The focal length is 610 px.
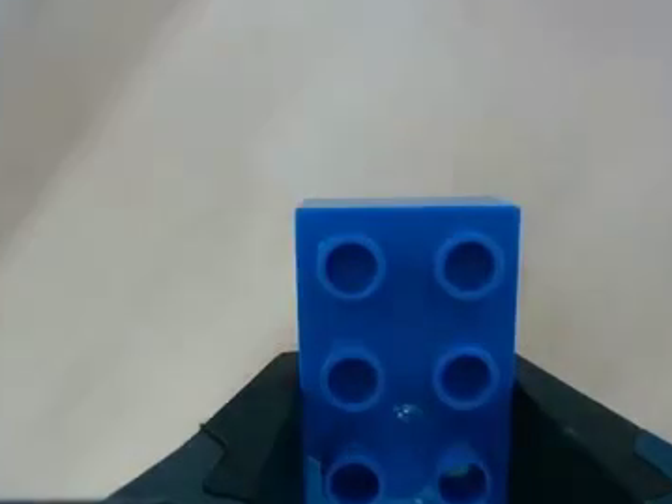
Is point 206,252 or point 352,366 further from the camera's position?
point 206,252

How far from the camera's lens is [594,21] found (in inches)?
7.71

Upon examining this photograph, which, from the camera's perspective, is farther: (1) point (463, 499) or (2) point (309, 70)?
(2) point (309, 70)

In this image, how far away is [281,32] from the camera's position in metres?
0.204

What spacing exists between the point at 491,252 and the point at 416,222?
0.43 inches

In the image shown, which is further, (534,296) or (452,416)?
(534,296)

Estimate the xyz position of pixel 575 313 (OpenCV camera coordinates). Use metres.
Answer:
(0.075, 0.019, 0.189)

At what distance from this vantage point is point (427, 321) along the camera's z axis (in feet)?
0.275

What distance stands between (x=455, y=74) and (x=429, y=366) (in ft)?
0.450

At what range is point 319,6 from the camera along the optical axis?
0.668ft

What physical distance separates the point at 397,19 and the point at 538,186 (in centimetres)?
7.1

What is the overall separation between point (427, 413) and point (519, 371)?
16 mm

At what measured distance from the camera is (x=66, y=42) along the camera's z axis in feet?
0.687

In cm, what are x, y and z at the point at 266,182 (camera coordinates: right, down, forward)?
(-2.3, -2.2, 20.0)

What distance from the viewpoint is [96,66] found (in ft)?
0.682

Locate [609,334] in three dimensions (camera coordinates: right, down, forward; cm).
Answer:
(8.5, 2.6, 18.7)

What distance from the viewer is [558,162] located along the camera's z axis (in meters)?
0.193

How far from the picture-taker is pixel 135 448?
196mm

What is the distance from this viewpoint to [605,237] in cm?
19.0

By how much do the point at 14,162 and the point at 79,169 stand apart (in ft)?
0.077

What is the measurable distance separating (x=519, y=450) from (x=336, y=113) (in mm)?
140
